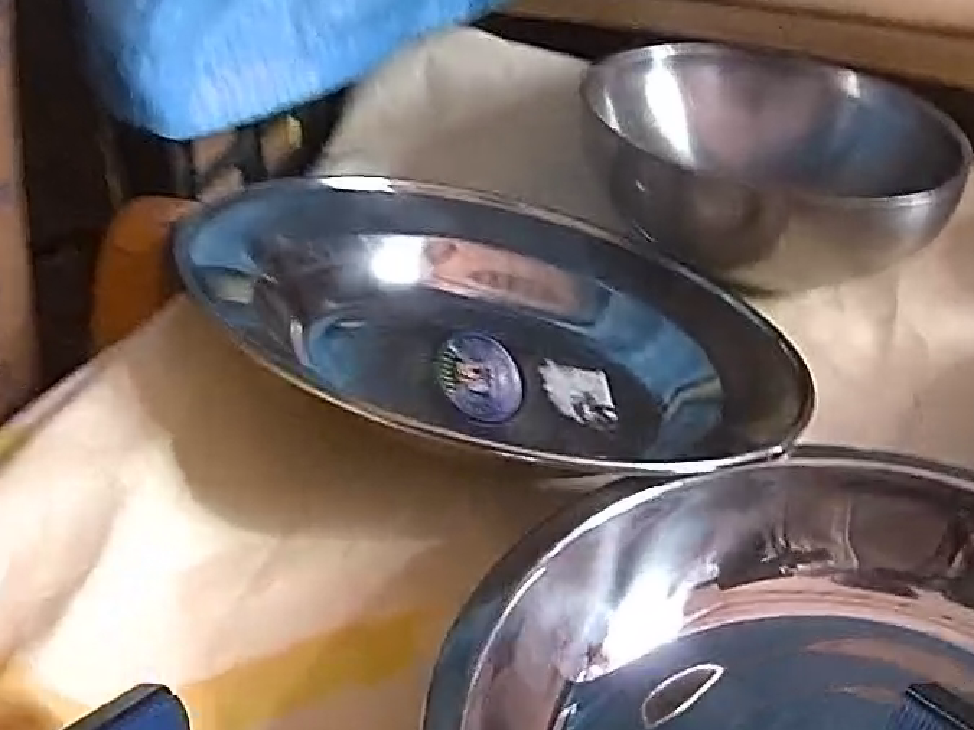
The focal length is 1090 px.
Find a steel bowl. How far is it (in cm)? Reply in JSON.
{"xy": [833, 205], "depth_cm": 28.6}
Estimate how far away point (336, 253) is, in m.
0.290
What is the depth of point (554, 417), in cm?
27.2
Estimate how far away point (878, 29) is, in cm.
35.8
